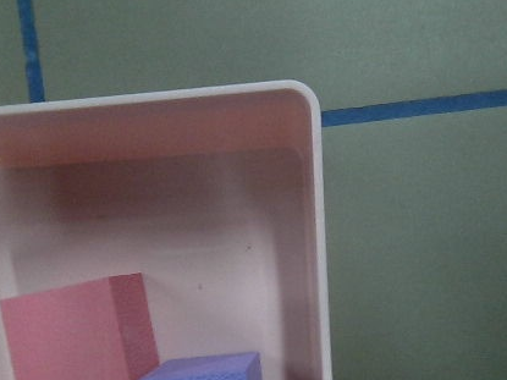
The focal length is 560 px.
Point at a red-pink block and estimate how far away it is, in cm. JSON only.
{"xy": [80, 339], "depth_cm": 30.5}
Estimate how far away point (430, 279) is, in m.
0.356
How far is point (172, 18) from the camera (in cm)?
35.9
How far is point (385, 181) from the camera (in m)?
0.355
